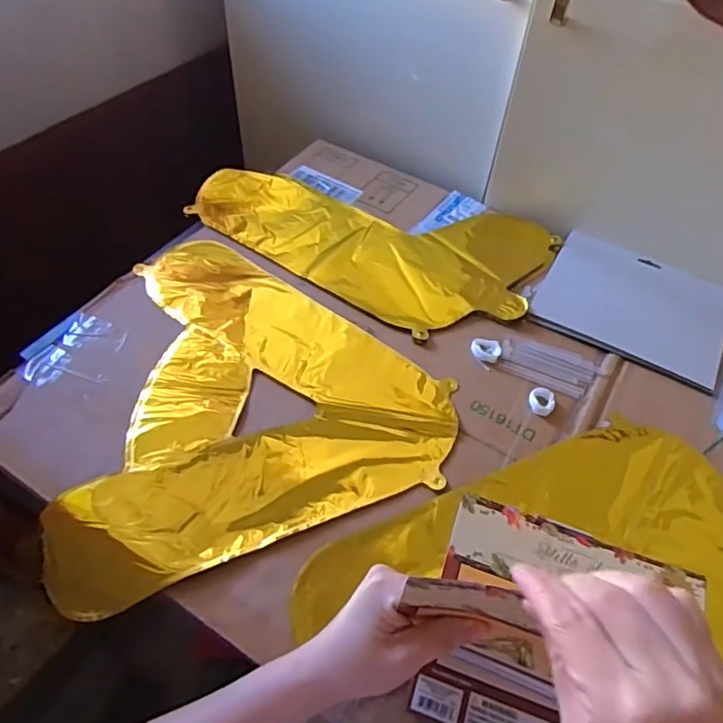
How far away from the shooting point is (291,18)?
0.910 metres

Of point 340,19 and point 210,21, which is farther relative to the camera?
point 210,21

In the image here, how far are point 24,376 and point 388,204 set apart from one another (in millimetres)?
462

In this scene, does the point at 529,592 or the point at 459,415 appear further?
the point at 459,415

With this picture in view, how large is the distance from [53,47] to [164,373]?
67.6 centimetres

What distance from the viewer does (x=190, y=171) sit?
3.900 ft

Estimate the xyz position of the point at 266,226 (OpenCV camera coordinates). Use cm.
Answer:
(-11.7, -16.7, 71.6)

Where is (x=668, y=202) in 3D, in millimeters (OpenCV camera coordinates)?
(338, -175, 640)

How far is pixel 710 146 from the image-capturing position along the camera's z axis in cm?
58.7

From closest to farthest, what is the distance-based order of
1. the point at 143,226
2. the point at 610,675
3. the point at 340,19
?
1. the point at 610,675
2. the point at 340,19
3. the point at 143,226

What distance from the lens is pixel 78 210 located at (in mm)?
1036

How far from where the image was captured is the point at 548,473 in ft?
1.684

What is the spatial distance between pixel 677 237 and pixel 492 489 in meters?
0.380

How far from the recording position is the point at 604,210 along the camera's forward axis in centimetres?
68.4

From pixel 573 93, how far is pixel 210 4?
77.7 centimetres

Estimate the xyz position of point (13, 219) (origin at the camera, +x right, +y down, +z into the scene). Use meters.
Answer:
(-0.558, -0.227, 0.932)

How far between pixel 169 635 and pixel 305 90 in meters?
0.969

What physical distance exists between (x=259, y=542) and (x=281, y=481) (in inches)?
2.23

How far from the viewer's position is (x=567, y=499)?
0.499m

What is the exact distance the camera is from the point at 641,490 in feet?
1.654

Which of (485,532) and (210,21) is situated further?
(210,21)

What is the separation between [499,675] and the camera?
1.333ft

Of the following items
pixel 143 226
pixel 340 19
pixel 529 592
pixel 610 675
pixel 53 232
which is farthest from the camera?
pixel 143 226
